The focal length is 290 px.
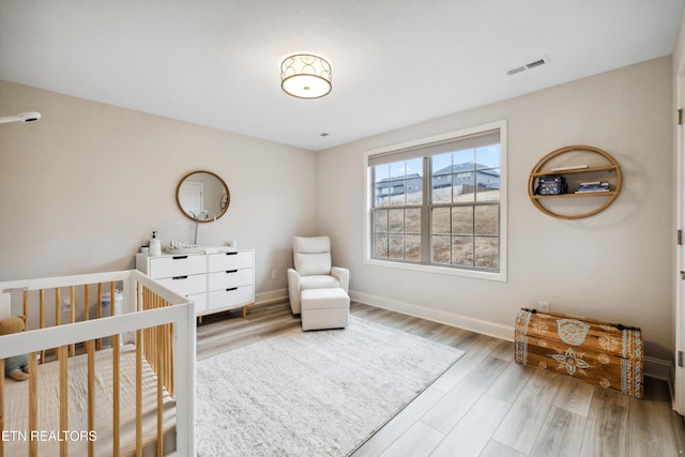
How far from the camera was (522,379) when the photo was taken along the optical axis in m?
2.23

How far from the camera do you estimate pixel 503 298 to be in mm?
2977

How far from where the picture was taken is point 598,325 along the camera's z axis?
225 centimetres

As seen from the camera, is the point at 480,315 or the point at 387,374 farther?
the point at 480,315

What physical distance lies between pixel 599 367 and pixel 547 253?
98 centimetres

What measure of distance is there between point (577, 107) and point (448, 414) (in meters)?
2.69

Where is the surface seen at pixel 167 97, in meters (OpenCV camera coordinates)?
(-1.72, -1.28, 2.89)

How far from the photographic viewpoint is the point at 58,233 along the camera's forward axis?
279cm

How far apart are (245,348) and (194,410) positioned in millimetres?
1656

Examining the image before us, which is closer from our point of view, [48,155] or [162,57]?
[162,57]

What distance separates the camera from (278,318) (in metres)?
3.63

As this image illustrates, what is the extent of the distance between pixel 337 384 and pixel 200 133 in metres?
3.31

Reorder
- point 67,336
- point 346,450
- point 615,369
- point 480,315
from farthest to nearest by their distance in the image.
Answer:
point 480,315
point 615,369
point 346,450
point 67,336

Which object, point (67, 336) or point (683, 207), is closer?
point (67, 336)

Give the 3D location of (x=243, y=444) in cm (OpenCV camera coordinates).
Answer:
(-54, 117, 160)

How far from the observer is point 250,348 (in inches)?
109

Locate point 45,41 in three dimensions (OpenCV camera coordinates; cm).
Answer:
(-201, -127, 199)

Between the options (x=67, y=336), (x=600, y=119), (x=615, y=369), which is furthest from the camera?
(x=600, y=119)

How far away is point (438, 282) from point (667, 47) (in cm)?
263

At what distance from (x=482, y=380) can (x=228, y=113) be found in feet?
11.7

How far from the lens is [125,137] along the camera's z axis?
315 cm

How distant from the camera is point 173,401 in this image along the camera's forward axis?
1298mm

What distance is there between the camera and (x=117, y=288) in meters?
2.98
